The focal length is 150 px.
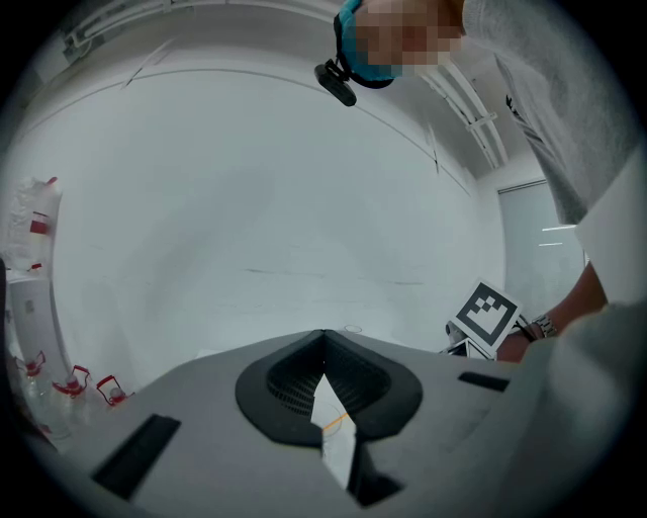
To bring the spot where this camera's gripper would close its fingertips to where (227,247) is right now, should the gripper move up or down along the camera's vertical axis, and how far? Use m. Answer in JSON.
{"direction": "up", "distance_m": 0.086}

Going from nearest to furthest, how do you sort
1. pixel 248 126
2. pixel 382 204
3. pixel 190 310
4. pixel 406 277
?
1. pixel 190 310
2. pixel 248 126
3. pixel 382 204
4. pixel 406 277

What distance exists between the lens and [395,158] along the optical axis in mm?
756

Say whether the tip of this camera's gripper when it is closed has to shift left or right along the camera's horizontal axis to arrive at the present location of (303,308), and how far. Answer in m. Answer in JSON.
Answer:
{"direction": "left", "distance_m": 0.080}

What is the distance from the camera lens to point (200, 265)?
17.40 inches

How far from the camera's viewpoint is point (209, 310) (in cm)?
45.2

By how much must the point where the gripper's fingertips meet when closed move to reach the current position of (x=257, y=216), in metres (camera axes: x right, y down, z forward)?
(-0.239, -0.199, 0.400)

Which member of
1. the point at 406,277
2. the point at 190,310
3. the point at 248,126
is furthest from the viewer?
the point at 406,277

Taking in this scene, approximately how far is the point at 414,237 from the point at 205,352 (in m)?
1.144

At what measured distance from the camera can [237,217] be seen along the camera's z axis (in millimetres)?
484

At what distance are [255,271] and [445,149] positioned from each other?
186.4cm

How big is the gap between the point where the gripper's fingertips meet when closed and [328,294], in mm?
516

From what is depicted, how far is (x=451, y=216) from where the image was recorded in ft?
3.351

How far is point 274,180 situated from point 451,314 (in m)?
1.638

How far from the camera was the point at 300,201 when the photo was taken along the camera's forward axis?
1.855 ft

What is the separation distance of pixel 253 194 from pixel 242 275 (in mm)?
292

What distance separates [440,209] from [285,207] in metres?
1.106

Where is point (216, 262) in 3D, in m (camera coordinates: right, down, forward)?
(-0.361, 0.020, 0.463)

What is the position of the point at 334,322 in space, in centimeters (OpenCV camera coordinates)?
(5.2, 28.3, 62.6)

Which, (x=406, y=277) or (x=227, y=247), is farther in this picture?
(x=406, y=277)

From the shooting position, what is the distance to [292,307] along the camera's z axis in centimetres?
56.1

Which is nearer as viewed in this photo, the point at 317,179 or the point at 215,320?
the point at 215,320

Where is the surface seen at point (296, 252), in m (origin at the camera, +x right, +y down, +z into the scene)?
(-0.095, -0.016, 0.566)

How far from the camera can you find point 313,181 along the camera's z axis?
1.909 feet

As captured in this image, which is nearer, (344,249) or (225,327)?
(225,327)

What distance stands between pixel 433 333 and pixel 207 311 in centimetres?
140.8

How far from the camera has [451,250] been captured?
102.1 cm
